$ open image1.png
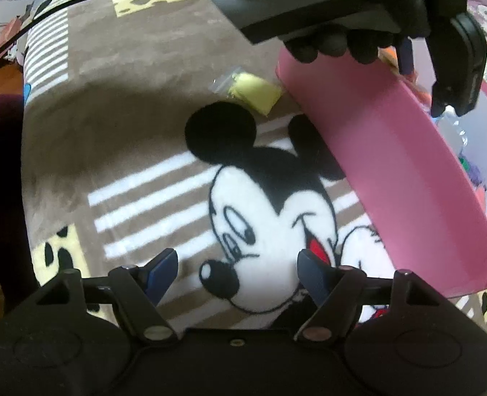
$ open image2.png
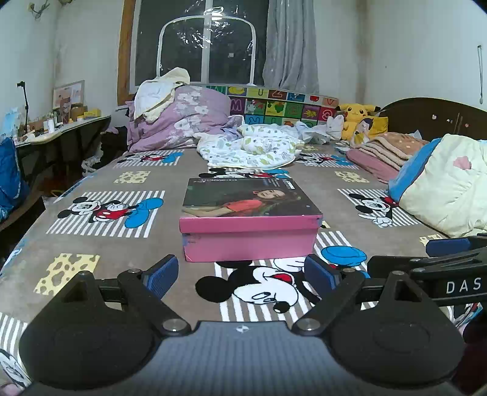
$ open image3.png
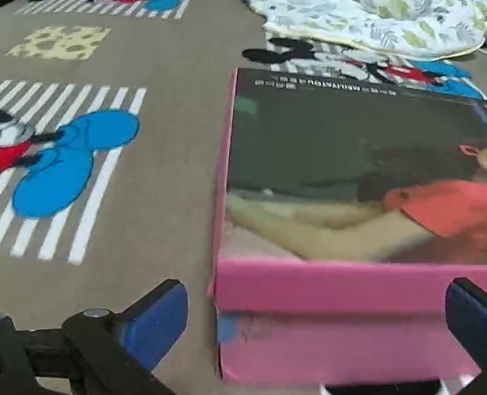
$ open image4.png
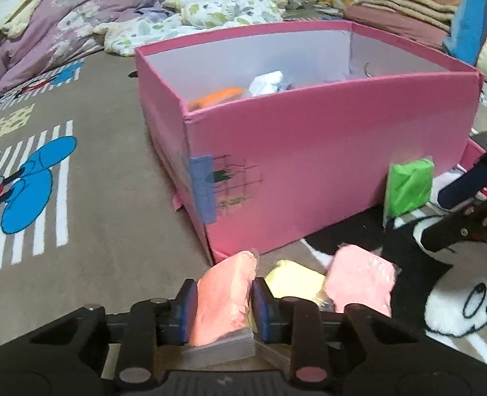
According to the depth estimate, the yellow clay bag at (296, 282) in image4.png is 6.6 inches from the camera.
